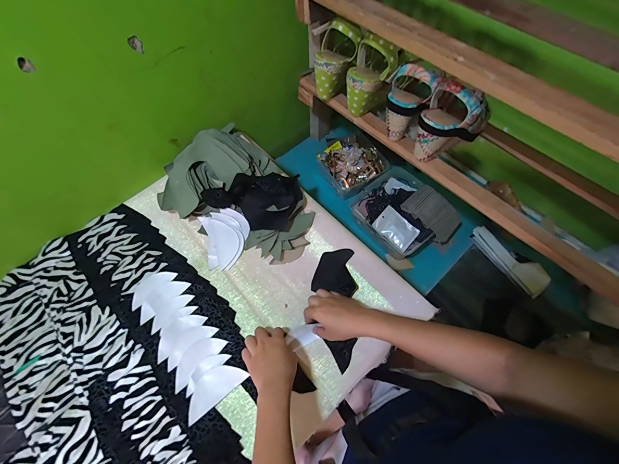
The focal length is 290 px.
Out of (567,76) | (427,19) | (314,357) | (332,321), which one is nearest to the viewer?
(332,321)

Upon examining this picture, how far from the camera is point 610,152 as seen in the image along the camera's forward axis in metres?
0.338

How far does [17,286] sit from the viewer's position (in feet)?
1.903

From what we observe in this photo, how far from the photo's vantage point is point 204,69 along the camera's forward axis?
0.602 metres

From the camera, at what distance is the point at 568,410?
26.4cm

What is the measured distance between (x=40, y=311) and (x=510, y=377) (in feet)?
2.518

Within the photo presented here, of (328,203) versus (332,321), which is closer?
(332,321)

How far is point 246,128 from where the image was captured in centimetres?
80.4

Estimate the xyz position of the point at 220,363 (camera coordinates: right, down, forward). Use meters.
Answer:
(-0.154, 0.227, 0.506)

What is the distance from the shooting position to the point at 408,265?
2.366ft

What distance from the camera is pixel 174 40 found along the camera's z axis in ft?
1.687

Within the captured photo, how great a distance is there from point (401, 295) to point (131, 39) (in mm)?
641

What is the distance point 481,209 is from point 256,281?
441 mm

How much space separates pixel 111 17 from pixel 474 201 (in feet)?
2.187

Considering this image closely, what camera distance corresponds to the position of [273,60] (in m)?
0.717

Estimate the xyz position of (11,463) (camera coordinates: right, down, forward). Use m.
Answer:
(-0.448, 0.348, 0.440)

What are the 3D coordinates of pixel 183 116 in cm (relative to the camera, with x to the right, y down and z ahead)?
(-26.8, -24.5, 62.2)

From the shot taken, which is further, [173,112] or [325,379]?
[173,112]

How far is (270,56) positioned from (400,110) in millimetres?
383

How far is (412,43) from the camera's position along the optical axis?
17.04 inches

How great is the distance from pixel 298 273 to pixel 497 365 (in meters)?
0.351

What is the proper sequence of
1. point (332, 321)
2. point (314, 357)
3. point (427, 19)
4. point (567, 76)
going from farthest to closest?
point (427, 19) → point (567, 76) → point (314, 357) → point (332, 321)

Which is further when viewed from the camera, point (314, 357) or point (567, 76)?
point (567, 76)
